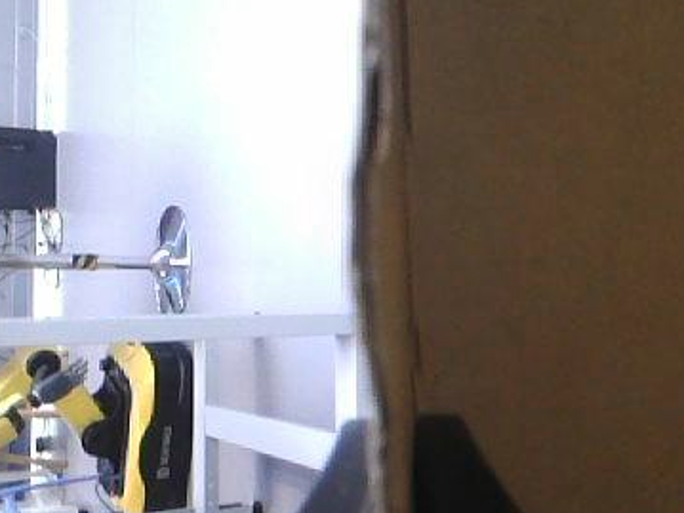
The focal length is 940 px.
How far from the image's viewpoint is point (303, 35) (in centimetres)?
276.7

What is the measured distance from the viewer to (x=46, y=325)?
1.766 metres

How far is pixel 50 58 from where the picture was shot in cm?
540.1

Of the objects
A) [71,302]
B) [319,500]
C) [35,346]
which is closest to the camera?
[319,500]

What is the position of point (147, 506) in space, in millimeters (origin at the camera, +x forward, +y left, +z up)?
(3395, 680, -879)

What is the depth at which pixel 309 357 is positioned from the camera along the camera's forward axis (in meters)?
2.441

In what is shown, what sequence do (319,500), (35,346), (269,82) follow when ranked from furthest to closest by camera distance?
1. (269,82)
2. (35,346)
3. (319,500)

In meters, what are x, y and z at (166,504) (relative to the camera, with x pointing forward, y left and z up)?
(3.419, 0.618, -0.880)

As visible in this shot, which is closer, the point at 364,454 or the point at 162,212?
the point at 364,454

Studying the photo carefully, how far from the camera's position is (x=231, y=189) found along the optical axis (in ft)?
10.496

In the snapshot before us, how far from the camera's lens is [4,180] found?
5347mm

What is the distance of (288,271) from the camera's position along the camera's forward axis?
279.4 cm

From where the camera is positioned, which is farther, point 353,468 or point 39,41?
point 39,41

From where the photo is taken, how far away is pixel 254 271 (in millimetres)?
3015

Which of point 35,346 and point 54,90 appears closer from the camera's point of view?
point 35,346

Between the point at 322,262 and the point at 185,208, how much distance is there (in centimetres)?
112.9

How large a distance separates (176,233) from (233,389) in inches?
38.83

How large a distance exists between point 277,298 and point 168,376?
0.725 meters

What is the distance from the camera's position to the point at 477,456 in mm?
103

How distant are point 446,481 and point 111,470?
3666mm

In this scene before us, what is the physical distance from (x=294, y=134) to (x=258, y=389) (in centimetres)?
75.6

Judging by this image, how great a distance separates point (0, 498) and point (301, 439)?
2.565 m

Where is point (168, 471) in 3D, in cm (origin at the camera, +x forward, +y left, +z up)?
(340.2, 61.0, -76.2)
